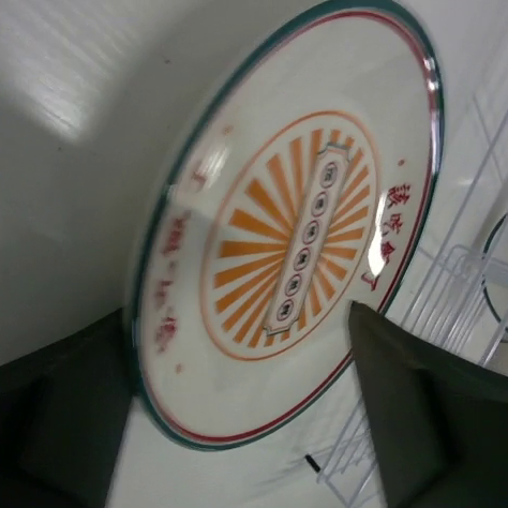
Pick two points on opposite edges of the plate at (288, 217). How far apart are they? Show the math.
Real size ~ 18.8 cm
Opposite edges: (158, 424), (414, 21)
Size in the image = sqrt((414 - 158)**2 + (424 - 21)**2) = 477 px
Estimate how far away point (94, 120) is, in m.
0.115
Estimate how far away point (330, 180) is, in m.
0.197
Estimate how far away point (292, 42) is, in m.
0.136
